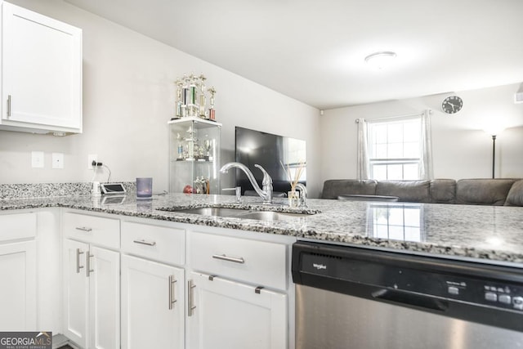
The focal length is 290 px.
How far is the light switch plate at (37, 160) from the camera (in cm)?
210.2
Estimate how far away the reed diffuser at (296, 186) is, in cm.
170.1
